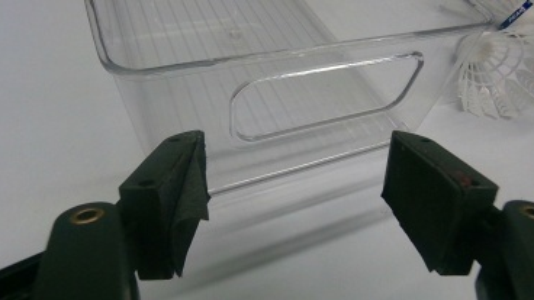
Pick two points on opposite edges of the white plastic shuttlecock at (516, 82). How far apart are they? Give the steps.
Physical span ~ 6.0 cm
Edge pixels: (516, 26), (516, 115)
Span in pixels = 115 - 26 = 89 px
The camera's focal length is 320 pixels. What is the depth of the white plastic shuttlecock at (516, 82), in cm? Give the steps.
Depth = focal length * physical span / span in pixels = 320 * 6.0 / 89 = 21.6 cm
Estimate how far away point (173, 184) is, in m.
0.081
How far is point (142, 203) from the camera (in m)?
0.073
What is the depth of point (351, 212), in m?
0.166
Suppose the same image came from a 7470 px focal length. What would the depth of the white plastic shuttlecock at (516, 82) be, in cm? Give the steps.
Depth = focal length * physical span / span in pixels = 7470 * 6.0 / 89 = 503.6 cm
